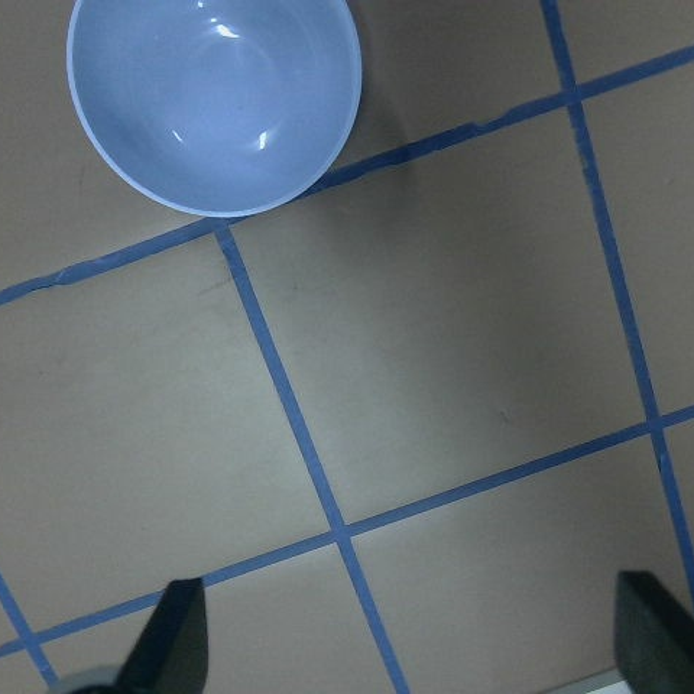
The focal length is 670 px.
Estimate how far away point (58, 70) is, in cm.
40.3
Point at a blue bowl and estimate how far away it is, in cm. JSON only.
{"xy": [220, 104], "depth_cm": 40.8}
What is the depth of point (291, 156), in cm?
39.6
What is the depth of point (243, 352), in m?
0.452
